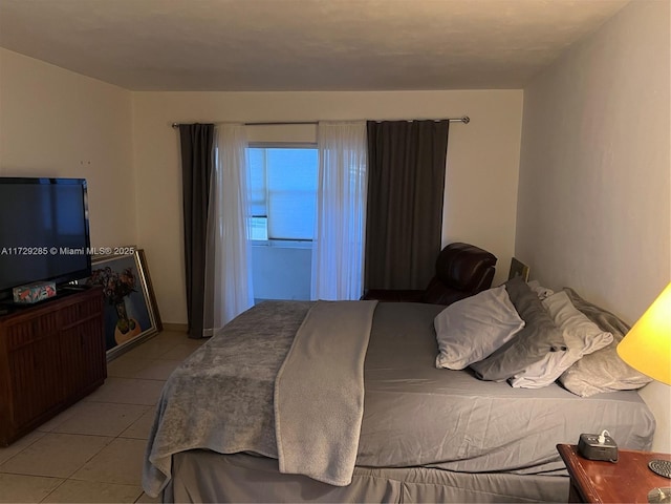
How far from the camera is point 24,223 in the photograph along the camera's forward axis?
290cm

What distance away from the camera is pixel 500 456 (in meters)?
1.94

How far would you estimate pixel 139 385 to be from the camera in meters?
3.57

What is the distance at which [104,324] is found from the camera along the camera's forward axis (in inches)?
143

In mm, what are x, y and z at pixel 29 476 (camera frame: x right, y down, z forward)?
(-1572, 1151, 2486)

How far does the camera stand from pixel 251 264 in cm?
462

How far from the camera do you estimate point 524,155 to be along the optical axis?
407cm

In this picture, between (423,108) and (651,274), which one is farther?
(423,108)

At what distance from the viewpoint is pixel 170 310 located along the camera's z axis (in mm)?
4883

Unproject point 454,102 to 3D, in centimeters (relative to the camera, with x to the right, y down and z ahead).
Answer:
(105, -131, 425)

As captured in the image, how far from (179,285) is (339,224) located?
1.74m

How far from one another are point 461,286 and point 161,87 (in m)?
3.10

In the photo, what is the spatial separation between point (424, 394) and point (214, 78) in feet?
9.92

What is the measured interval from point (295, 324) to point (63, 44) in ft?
7.31

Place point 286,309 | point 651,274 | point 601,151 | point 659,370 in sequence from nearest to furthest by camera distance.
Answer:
point 659,370
point 651,274
point 601,151
point 286,309

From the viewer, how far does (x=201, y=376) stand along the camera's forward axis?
2125 mm

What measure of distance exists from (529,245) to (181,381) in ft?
9.30

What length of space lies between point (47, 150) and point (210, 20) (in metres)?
1.84

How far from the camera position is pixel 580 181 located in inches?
107

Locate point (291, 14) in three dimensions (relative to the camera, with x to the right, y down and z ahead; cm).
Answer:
(-22, -118, 240)

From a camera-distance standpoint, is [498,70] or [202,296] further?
[202,296]

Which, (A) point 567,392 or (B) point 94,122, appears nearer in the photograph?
(A) point 567,392

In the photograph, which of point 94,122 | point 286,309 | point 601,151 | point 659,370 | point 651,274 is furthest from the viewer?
point 94,122
